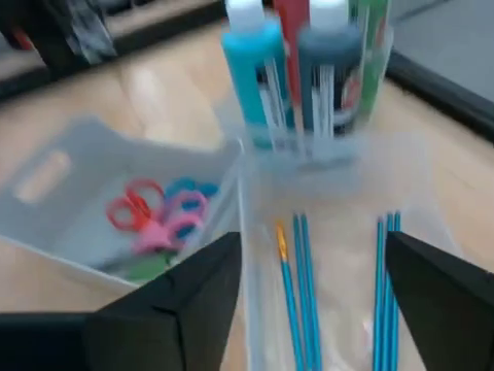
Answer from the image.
Depth aside, aligning with the bottle at pixel (330, 49) needs a move of 2.4cm right and 6.4cm up.
Along where the gripper points, the separation between its tips and the scissors tub at pixel (54, 221) is 18.9cm.
The arm's lateral step to align the jaws with the scissors tub at pixel (54, 221) is 22.9cm left.
Relative to the jaws and in their own frame, the thin blue brush at pixel (316, 353) is 1.4cm right, 13.3cm down and 7.9cm forward.
Along the tool axis, the bottle at pixel (330, 49) sits beyond the tool tip by 15.7cm.
